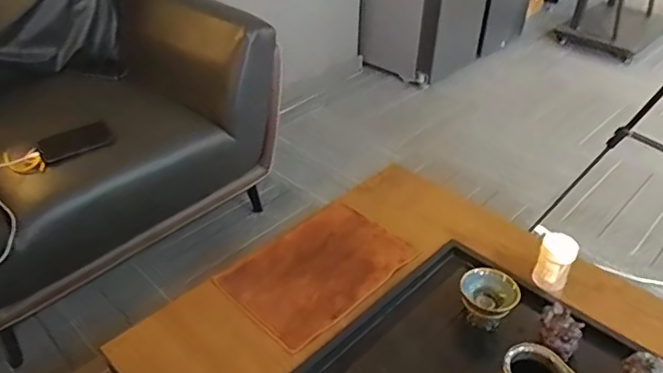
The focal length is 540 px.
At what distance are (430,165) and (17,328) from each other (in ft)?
4.390

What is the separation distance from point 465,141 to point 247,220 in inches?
37.23

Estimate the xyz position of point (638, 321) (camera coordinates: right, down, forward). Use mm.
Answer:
(408, 180, 718)

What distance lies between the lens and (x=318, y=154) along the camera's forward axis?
198.9 centimetres

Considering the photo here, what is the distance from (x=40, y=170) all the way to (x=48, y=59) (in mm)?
456

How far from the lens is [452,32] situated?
2.356 meters

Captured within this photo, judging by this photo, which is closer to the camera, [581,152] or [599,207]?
[599,207]

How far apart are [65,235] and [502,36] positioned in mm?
2273

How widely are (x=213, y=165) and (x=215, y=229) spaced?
26.4 centimetres

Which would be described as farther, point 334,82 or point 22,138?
point 334,82

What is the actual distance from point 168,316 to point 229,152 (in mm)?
788

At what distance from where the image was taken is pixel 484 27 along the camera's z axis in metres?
2.486

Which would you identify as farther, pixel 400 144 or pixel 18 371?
pixel 400 144

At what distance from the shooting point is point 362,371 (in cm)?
67.2

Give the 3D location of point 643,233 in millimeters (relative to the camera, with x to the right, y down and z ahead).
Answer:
(953, 143, 1652)

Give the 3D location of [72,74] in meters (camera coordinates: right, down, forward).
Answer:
(-0.741, -0.322, 1.543)

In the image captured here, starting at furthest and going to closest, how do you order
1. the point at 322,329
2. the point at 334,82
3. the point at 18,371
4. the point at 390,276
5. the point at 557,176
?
the point at 334,82, the point at 557,176, the point at 18,371, the point at 390,276, the point at 322,329

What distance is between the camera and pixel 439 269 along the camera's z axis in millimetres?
811

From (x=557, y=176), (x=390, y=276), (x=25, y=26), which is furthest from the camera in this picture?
(x=557, y=176)

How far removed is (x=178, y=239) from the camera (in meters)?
1.583

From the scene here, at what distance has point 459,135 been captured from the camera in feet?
7.007

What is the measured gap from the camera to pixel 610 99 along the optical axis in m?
2.380

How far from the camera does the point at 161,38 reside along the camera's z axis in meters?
1.577
